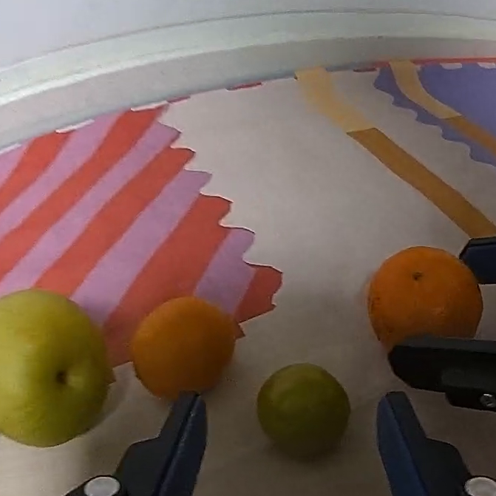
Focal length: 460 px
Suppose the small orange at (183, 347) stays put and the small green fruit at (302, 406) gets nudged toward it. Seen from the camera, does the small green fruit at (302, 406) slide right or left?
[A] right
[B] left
[B]
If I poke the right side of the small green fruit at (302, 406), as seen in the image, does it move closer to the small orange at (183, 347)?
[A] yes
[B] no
[A]
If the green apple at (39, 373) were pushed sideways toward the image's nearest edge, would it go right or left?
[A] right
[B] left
[B]
